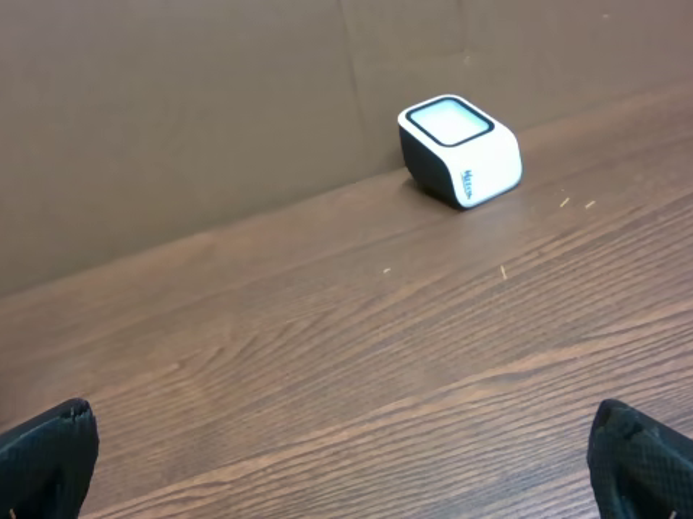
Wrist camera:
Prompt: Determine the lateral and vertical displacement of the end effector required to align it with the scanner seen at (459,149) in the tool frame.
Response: right 0.128 m, down 0.038 m

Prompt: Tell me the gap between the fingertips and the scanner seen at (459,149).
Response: 0.435 m

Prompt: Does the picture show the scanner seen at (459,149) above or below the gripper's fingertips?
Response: above

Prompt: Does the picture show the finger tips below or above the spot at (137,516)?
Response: above

